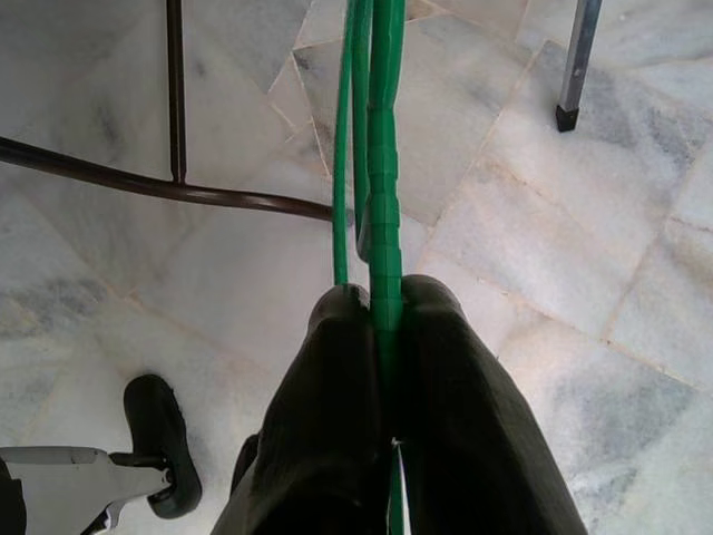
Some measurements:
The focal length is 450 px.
Query: What's the depth to the spot at [159, 338]?
Result: 64.5 centimeters
Query: From where this photo was taken, how far away is the spot at [460, 182]?
Result: 64.3 centimeters
Query: Is the gap between the camera and the spot at [646, 446] smaller than 140 centimeters? Yes or no?
Result: Yes
Query: Please compare the spot at [676, 156] and the spot at [62, 70] and say which is nearer to the camera.
Result: The spot at [676, 156]
Query: How far are the spot at [633, 474] and the spot at [676, 156] from each other?
Result: 43.9 centimeters
Query: What is the true 3D distance from the spot at [471, 256] to the spot at [62, 70]?
Result: 71.0 centimeters
Query: camera to the spot at [471, 256] distance pls
Result: 63.8 centimeters
